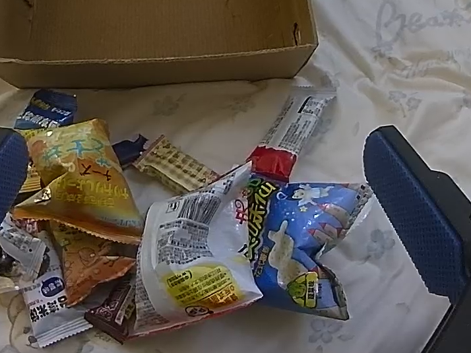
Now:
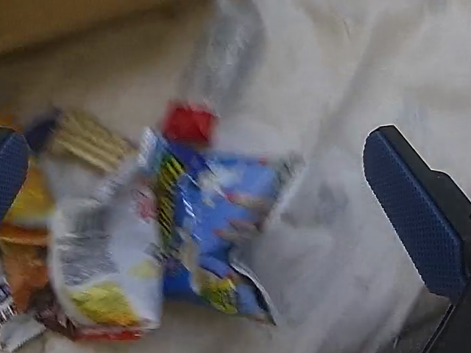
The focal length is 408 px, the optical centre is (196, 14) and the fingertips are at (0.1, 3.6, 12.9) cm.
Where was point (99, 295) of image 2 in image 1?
[202, 272]
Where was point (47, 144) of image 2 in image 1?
[134, 162]
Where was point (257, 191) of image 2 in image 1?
[342, 204]
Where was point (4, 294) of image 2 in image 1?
[54, 287]
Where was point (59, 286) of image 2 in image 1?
[147, 270]
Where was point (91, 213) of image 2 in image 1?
[205, 203]
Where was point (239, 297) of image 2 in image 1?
[321, 290]
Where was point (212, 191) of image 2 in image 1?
[304, 200]
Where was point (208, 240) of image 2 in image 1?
[301, 236]
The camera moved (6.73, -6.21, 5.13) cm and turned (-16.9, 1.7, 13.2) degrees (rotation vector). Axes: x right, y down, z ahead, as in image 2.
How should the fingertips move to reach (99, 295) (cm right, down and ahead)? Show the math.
Same point in image 1: (202, 272)
Lens distortion: too large to triangulate
Depth: about 15.8 cm
Right of the camera: about -4.7 cm
Down from the camera: about 13.5 cm
Offset = (right, down, depth) - fingertips = (-4.7, 13.5, 15.8) - (0.1, 3.6, 12.9) = (-4.8, 9.9, 2.9) cm
Is that point where the fingertips would close? no
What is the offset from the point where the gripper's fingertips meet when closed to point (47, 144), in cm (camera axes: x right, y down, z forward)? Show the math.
Same point in image 1: (134, 162)
Lens distortion: too large to triangulate
Depth: about 27.9 cm
Right of the camera: about -11.2 cm
Down from the camera: about 9.7 cm
Offset = (right, down, depth) - fingertips = (-11.2, 9.7, 27.9) - (0.1, 3.6, 12.9) = (-11.3, 6.1, 15.0) cm
Is that point where the fingertips would close? no
